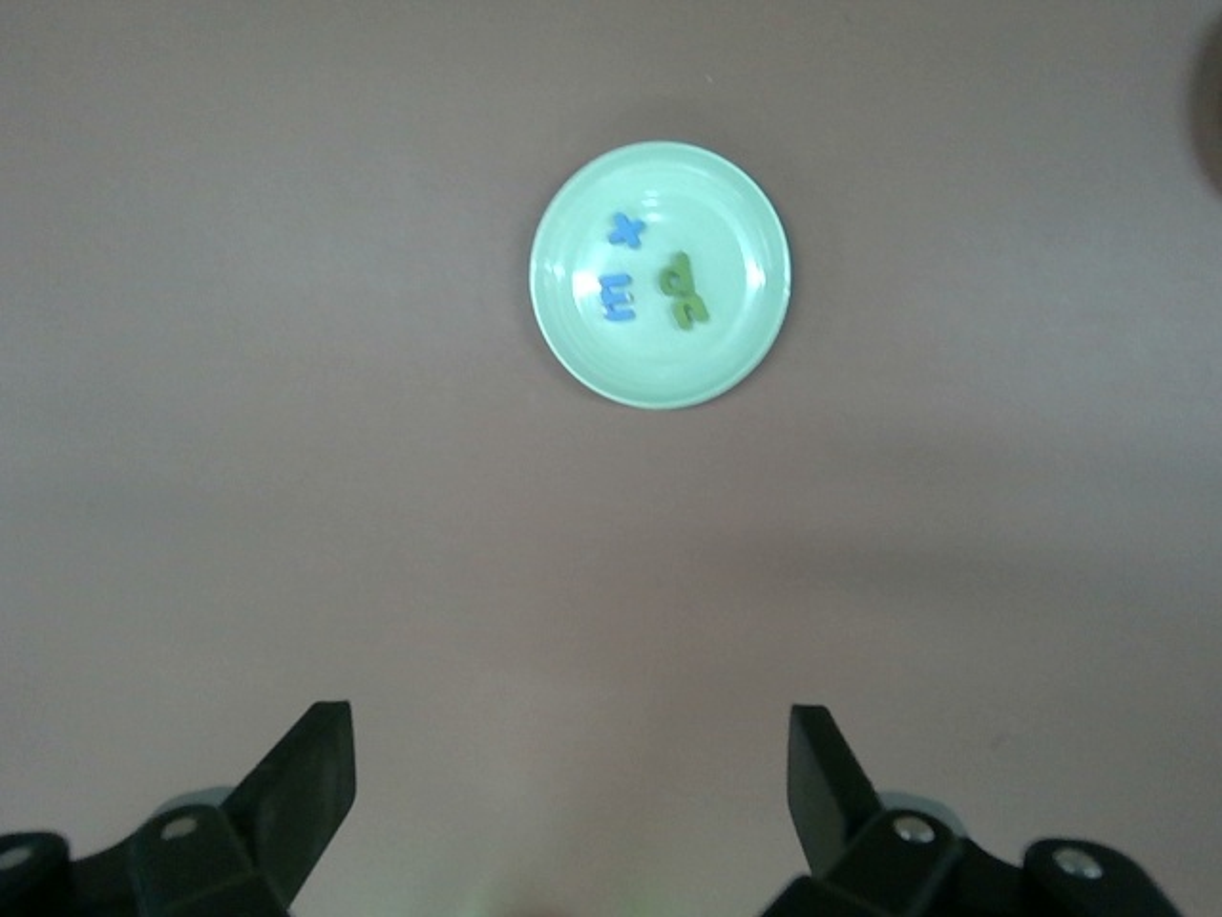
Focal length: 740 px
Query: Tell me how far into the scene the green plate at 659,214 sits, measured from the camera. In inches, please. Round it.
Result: 23
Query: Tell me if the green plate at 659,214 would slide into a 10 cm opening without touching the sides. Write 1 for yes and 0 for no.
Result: 0
